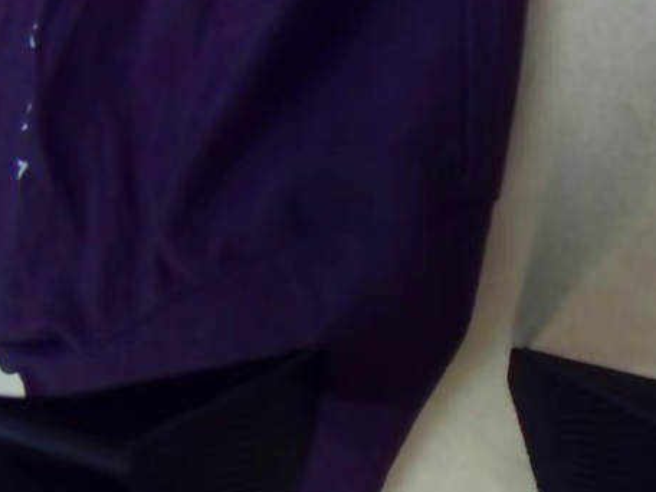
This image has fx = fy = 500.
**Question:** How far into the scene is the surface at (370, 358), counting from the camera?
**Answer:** Somewhere near 11.1cm.

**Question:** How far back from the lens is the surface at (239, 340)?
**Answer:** That's 12.7cm.

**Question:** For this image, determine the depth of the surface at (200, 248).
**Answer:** 12.3cm, roughly.

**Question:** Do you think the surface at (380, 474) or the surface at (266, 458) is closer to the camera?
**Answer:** The closer one is the surface at (266, 458).

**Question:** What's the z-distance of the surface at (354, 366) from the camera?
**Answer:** The camera is 11.3cm from the surface at (354, 366).

